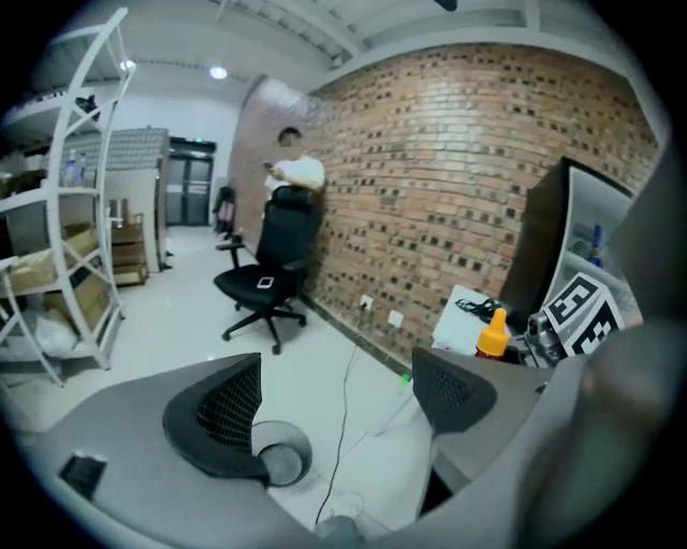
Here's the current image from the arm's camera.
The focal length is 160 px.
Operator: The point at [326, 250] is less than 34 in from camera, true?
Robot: no
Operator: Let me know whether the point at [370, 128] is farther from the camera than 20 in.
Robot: yes
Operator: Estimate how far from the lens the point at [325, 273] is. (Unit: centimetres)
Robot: I'd estimate 145.6 cm.
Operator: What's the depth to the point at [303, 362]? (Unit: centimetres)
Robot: It's about 98.8 cm away.
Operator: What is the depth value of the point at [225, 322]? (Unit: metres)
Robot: 1.137 m or so.
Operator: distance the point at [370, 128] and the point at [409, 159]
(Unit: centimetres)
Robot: About 45.0 cm, straight-line.
